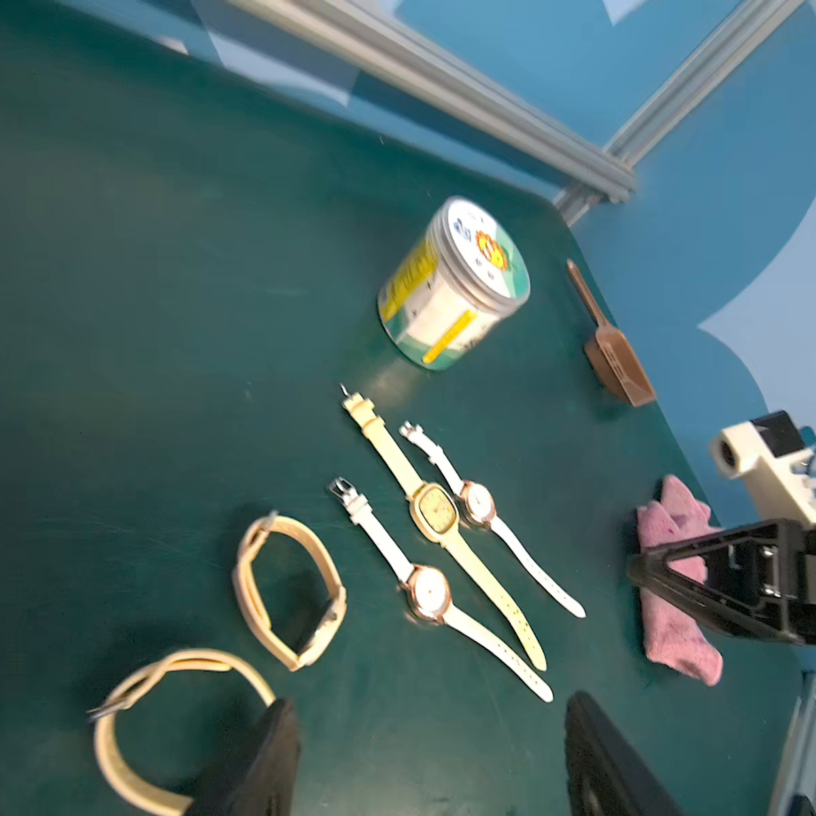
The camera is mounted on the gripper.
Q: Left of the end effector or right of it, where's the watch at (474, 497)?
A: right
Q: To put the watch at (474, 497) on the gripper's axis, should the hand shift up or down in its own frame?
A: down
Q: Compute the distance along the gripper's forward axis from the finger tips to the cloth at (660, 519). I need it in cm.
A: 31.2
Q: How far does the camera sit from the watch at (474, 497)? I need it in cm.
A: 33.2
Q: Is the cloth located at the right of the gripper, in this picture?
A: yes
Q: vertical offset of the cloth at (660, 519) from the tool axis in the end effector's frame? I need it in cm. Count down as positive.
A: 18.0
